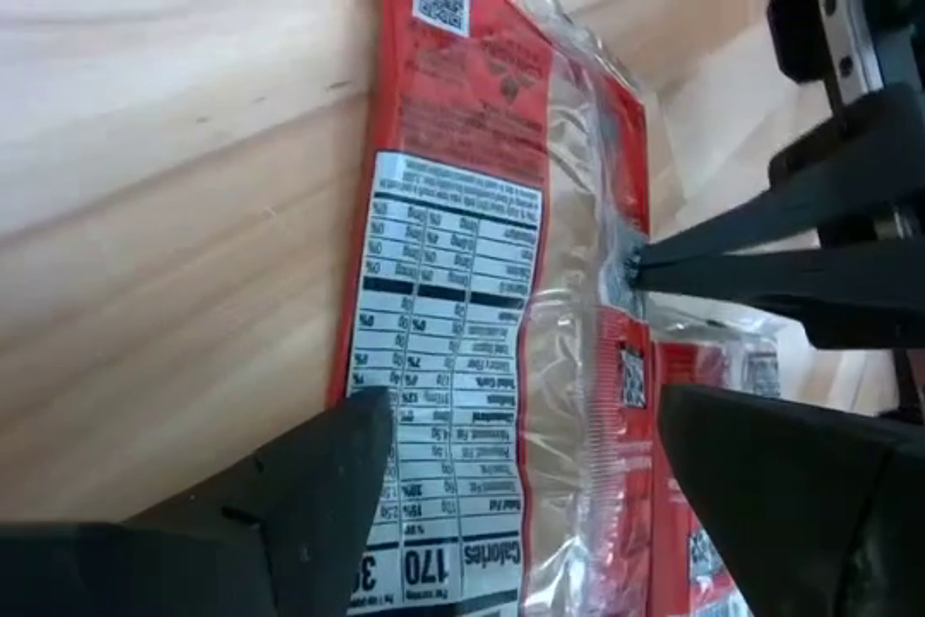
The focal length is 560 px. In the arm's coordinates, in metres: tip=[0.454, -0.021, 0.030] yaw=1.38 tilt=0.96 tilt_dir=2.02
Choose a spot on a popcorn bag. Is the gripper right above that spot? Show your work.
Popcorn bag: at (494, 319)
Where the gripper would land: (462, 411)
Error right in the picture ≈ 0.008 m
Error up in the picture ≈ 0.020 m
Picture right, in the arm's axes = (cos(yaw), sin(yaw)) = (cos(1.38), sin(1.38)) = (0.190, 0.982)
Picture up, in the arm's axes = (-sin(yaw), cos(yaw)) = (-0.982, 0.190)
Move = error right * picture right + error up * picture up = 0.008 * (0.190, 0.982) + 0.020 * (-0.982, 0.190) = (-0.018, 0.012) m
Goal = tip + move = (0.454, -0.021) + (-0.018, 0.012) = (0.436, -0.009) m
Distance to move = sqrt((-0.018)^2 + 0.012^2) = 0.022 m
Lined up (within 0.02 m)? 0.022 >= 0.02, so no
